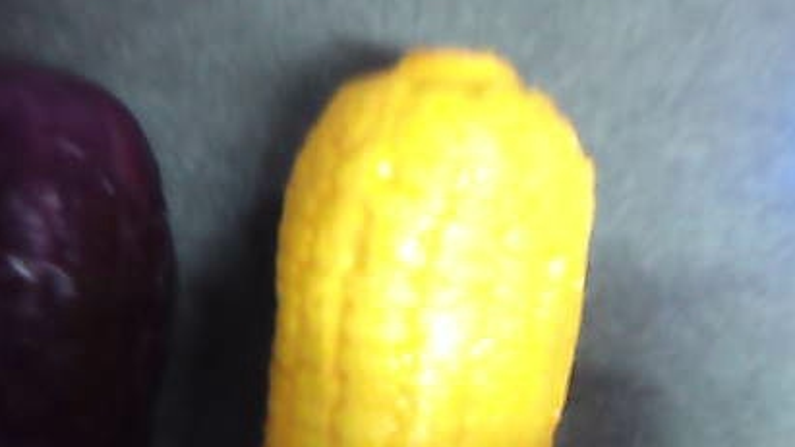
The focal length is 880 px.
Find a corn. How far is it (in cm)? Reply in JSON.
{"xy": [412, 420], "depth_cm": 11.3}
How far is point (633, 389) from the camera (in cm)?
15.7
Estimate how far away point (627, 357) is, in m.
0.156
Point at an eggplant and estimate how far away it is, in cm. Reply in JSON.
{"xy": [4, 345], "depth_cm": 11.8}
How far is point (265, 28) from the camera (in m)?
0.149
